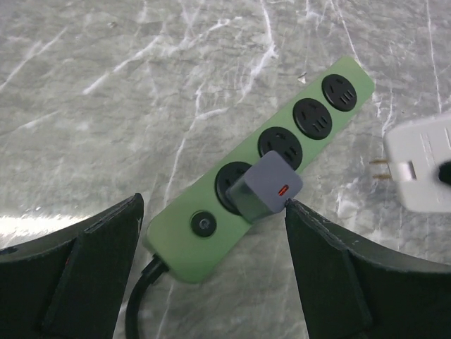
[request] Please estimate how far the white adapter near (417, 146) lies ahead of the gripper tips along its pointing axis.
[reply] 4.9 centimeters
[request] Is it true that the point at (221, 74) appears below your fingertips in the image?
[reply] No
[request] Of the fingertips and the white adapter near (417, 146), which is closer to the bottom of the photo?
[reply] The fingertips
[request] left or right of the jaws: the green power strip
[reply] Left
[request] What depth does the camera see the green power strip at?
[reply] 16.0 centimeters
